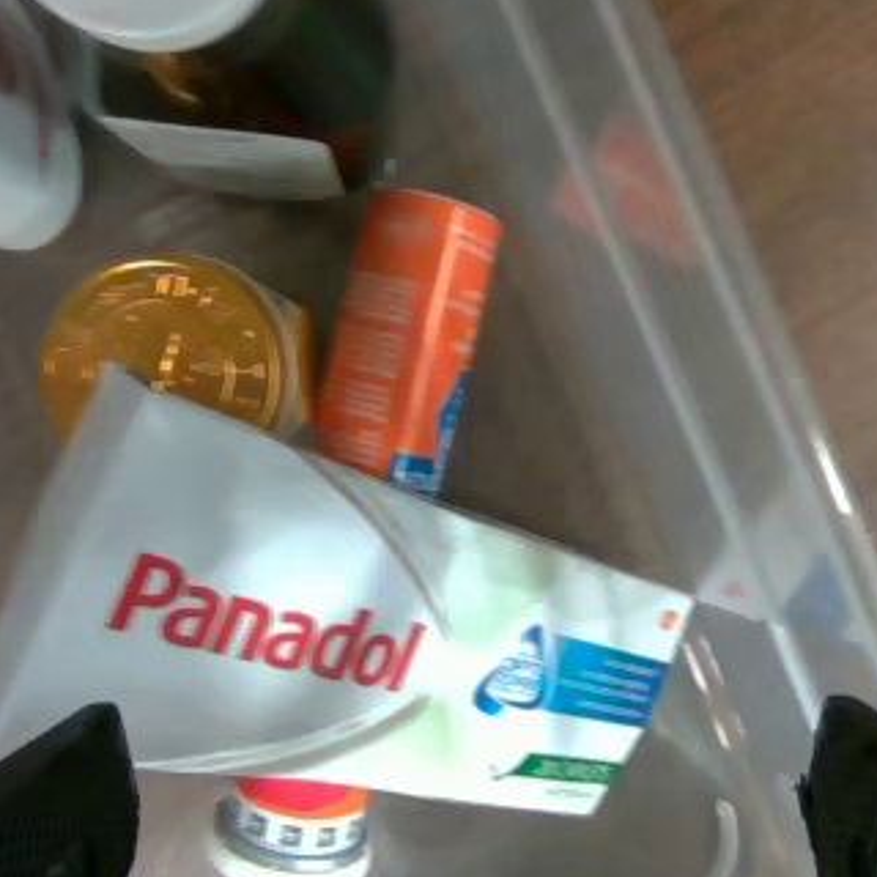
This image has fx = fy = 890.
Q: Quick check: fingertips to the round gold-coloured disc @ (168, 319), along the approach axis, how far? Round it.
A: That'd be 7 centimetres.
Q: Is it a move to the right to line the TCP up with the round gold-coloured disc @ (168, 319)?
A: No
